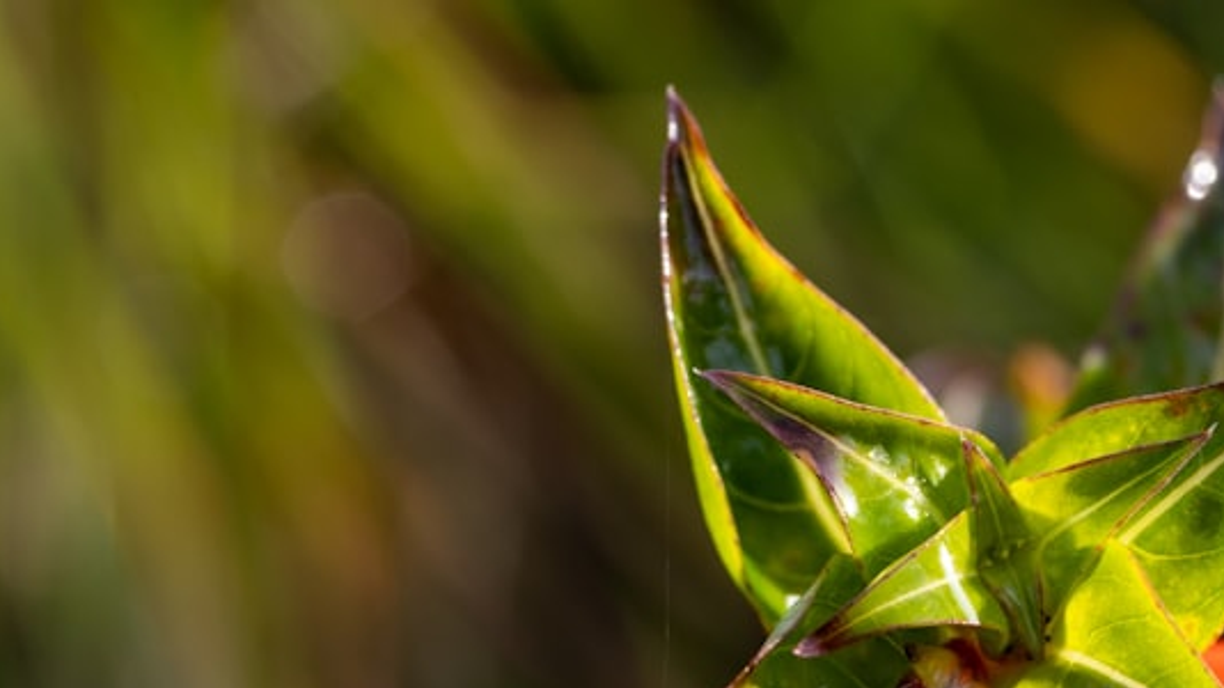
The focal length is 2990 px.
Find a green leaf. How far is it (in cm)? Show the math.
Position in the image: (757, 340)
Endpoints: (670, 92), (803, 588)
Size in pixels = √((803 − 670)² + (588 − 92)²) = 514 px
Physical size ≈ 1.7 cm
Depth = focal length × physical size / size in pixels = 2990 × 1.7 / 514 = 9.9 cm
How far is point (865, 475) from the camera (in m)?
0.096
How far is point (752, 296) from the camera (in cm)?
9.8
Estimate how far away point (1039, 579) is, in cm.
9.7
